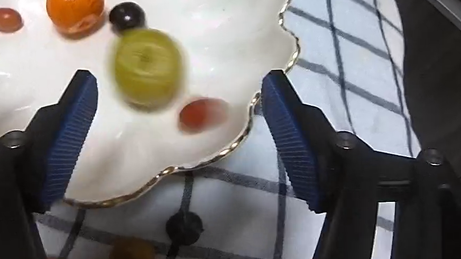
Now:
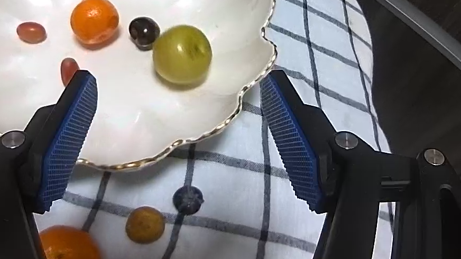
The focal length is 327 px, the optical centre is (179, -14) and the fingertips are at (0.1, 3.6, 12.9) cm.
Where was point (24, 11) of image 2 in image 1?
out of view
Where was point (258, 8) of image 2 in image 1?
out of view
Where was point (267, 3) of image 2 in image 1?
out of view
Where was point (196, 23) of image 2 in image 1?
[199, 5]
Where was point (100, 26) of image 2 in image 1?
[81, 12]
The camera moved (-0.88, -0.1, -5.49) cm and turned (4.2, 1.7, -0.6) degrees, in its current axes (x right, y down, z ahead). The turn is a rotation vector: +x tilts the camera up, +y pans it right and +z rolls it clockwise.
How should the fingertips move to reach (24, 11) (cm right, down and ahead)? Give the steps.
Same point in image 1: out of view, so can't triangulate
Depth by eye ≈ 31.2 cm
Right of the camera ≈ -16.1 cm
Down from the camera ≈ 2.6 cm
Offset = (right, down, depth) − fingertips = (-16.1, 2.6, 31.2) − (0.1, 3.6, 12.9) = (-16.2, -1.0, 18.3) cm
Would the fingertips close on that exact spot? no
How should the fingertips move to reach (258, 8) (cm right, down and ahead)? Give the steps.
Same point in image 1: out of view, so can't triangulate
Depth by eye ≈ 27.5 cm
Right of the camera ≈ 6.8 cm
Down from the camera ≈ 1.9 cm
Offset = (right, down, depth) − fingertips = (6.8, 1.9, 27.5) − (0.1, 3.6, 12.9) = (6.7, -1.7, 14.6) cm
Would the fingertips close on that exact spot? no
